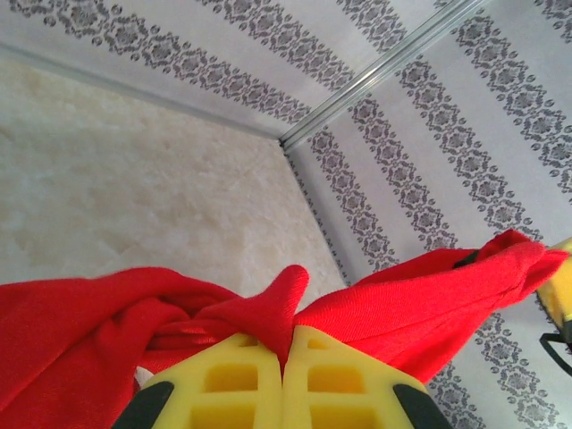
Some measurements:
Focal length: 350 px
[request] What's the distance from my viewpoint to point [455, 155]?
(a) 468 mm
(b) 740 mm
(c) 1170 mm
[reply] b
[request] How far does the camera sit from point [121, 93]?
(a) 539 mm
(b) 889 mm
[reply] a
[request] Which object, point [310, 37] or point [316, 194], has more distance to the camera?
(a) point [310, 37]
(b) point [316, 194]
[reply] b
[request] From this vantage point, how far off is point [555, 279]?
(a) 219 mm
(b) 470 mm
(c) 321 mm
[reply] a
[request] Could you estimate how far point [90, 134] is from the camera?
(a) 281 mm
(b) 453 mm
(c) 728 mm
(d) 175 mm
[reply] b
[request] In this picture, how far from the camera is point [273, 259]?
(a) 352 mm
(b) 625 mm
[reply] b
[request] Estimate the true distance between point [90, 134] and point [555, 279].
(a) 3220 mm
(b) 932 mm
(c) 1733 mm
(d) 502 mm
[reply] d
